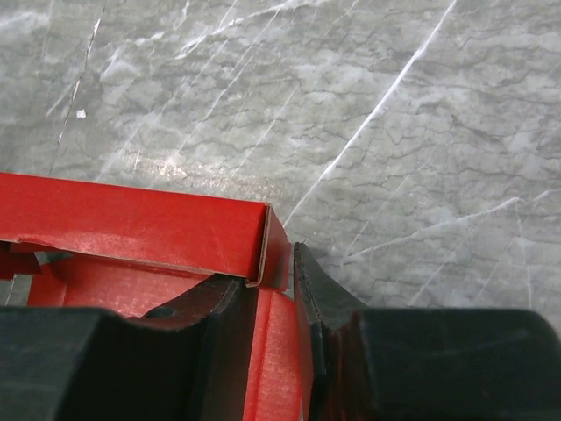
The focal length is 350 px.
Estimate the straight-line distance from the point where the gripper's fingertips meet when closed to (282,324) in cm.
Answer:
4.6

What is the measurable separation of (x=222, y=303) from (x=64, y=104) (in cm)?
19.3

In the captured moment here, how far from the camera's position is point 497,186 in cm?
17.2

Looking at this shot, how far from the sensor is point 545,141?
0.565 ft

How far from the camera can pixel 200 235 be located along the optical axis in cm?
10.5

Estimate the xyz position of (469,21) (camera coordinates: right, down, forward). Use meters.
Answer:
(0.098, -0.101, 0.184)

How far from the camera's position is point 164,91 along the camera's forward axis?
20.0 cm

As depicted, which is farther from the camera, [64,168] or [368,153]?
[64,168]

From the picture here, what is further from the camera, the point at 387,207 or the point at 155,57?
the point at 155,57

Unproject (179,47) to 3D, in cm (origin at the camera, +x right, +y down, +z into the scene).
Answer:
(-6.4, -9.5, 20.2)

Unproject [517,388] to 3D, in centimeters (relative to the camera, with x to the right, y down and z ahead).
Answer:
(2.0, 1.5, 2.9)

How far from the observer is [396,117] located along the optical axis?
182 mm

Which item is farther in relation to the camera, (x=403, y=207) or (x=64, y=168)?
(x=64, y=168)

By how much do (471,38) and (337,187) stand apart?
0.353 feet

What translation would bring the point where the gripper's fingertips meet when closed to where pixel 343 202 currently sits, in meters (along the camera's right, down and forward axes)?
(0.035, -0.022, 0.031)

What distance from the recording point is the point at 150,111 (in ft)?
0.655

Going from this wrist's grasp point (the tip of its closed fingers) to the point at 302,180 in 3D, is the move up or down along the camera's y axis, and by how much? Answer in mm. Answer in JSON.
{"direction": "up", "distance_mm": 34}

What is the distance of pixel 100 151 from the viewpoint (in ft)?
0.658

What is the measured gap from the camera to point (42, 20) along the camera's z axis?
0.708 feet

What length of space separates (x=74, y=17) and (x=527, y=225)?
0.285 metres

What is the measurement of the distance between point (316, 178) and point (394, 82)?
0.067 m

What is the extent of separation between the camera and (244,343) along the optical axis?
3.75 inches

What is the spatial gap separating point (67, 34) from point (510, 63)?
25.9cm

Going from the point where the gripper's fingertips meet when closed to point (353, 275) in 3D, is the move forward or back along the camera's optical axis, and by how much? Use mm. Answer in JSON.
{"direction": "forward", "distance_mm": 27}

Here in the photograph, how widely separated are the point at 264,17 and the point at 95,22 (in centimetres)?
10.7
